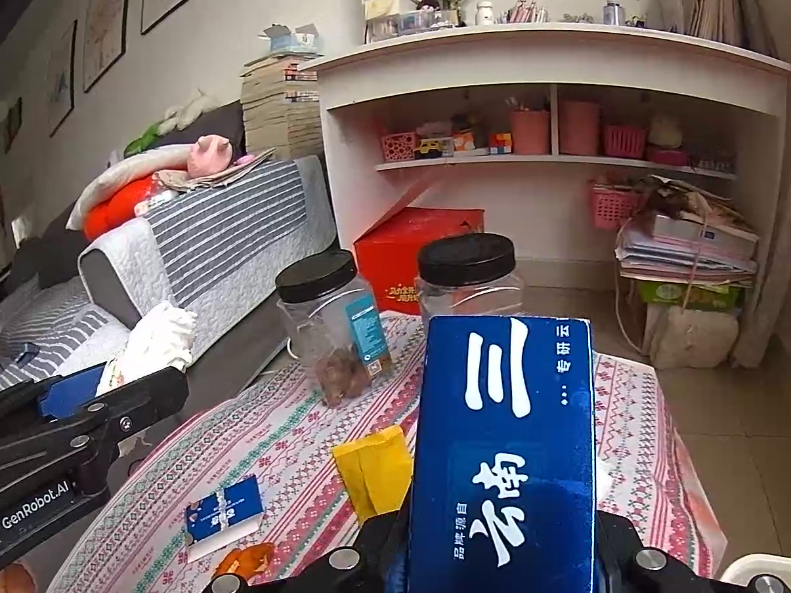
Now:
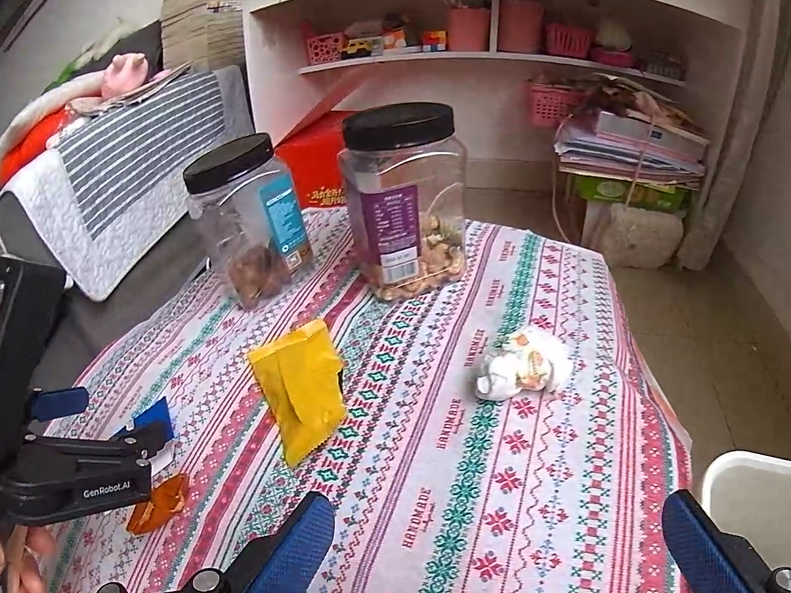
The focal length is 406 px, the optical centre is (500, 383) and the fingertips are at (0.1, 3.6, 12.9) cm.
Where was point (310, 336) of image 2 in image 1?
[388, 439]
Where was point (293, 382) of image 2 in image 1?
[373, 480]
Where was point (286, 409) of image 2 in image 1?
[365, 503]
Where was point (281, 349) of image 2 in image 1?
[362, 448]
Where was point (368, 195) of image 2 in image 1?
[442, 318]
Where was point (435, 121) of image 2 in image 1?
[499, 259]
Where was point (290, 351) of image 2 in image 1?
[370, 452]
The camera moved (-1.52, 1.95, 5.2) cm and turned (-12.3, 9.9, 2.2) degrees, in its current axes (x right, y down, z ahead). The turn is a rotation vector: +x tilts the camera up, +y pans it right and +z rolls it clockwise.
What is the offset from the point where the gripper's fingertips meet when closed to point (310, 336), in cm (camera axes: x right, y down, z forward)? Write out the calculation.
In image 1: (388, 439)
Lens distortion: too large to triangulate
Estimated depth ≈ 31.0 cm
Right of the camera ≈ -15.9 cm
Down from the camera ≈ -4.0 cm
Offset = (right, down, depth) − fingertips = (-15.9, -4.0, 31.0) − (0.1, 3.6, 12.9) = (-16.0, -7.6, 18.1) cm
Between the fingers? no
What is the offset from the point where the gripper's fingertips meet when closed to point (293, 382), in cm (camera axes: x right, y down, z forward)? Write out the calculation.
In image 1: (373, 480)
Lens distortion: too large to triangulate
Estimated depth ≈ 26.6 cm
Right of the camera ≈ -15.0 cm
Down from the camera ≈ -0.1 cm
Offset = (right, down, depth) − fingertips = (-15.0, -0.1, 26.6) − (0.1, 3.6, 12.9) = (-15.1, -3.7, 13.7) cm
Between the fingers? no
